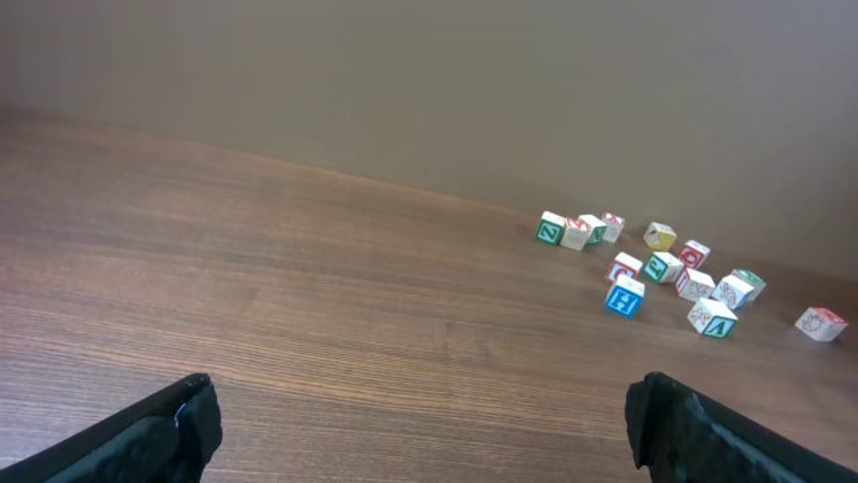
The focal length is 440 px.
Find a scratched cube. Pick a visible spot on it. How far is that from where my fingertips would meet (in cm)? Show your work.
Where the fingertips would meet: pixel (425, 396), depth ≈ 9.5 cm
Scratched cube: pixel (624, 299), depth ≈ 46.0 cm
Forward = object depth − fingertip depth = 46.0 − 9.5 = 36.5 cm
Right of the fingertips ≈ 20.6 cm
Down from the fingertips ≈ 2.7 cm
Total distance = √(forward² + right² + down²) = √(36.5² + 20.6² + 2.7²) = 42.0 cm
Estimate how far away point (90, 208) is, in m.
0.40
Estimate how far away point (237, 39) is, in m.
0.52
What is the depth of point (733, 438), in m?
0.07
